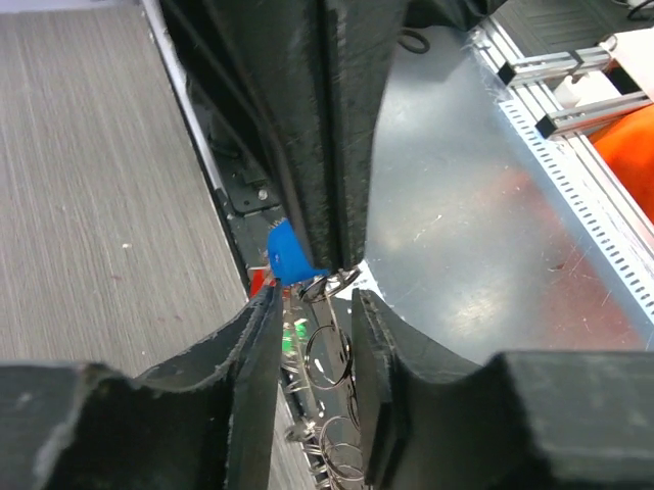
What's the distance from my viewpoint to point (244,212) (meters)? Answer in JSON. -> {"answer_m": 0.444}
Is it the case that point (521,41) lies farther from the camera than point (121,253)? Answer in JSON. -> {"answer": true}
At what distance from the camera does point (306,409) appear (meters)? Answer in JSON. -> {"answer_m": 0.378}
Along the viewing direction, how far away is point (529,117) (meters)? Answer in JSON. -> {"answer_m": 0.636}
